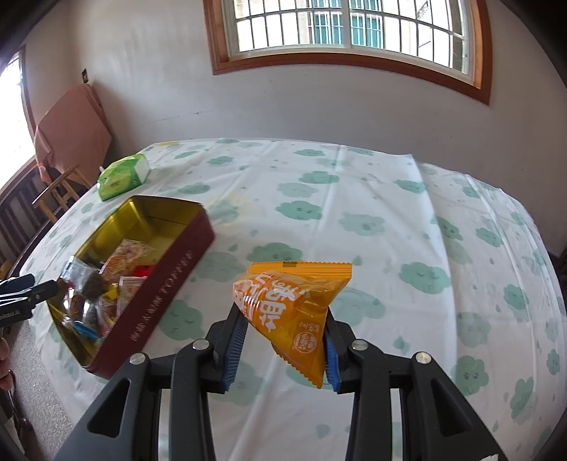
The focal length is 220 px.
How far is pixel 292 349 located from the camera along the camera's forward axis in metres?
0.083

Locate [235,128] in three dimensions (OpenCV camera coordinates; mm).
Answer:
(-277, -728, 1208)

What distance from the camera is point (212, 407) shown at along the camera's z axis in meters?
0.142

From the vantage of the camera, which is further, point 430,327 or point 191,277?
point 191,277

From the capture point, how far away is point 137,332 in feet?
0.560

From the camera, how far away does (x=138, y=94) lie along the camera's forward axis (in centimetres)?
118.5

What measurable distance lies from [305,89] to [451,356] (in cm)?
119.2

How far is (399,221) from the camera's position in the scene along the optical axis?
0.919 ft

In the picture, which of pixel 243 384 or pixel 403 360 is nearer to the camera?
pixel 403 360

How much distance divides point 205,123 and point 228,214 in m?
1.272

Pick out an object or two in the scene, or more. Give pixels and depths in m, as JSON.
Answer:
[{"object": "orange snack packet", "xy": [294, 301], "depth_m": 0.090}]

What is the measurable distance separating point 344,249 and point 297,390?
0.549ft

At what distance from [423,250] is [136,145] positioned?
7.400ft

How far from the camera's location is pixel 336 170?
0.386 meters

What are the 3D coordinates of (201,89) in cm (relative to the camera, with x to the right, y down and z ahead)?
(-49.7, -99.4, 107.0)

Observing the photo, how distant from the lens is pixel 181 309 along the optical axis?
21.2 centimetres

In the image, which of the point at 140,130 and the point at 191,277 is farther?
the point at 140,130

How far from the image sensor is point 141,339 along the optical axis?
0.580 ft
